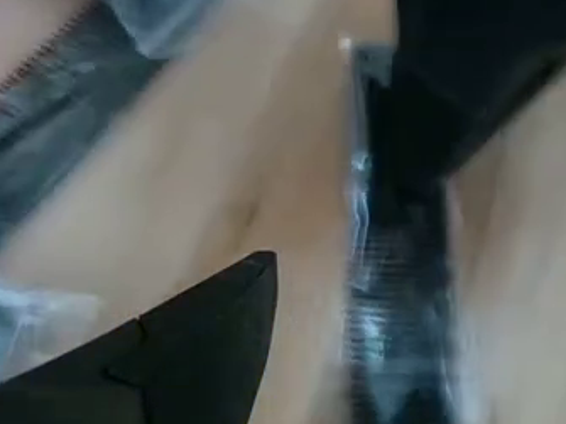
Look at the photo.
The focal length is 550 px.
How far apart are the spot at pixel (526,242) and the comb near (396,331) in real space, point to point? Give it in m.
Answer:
0.052
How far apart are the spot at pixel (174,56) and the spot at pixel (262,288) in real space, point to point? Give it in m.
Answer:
0.101
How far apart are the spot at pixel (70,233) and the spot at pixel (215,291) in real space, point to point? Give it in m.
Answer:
0.082
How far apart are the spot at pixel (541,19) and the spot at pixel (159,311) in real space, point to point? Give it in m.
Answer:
0.088
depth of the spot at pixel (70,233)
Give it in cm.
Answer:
15.6
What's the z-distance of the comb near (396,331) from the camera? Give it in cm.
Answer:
15.5
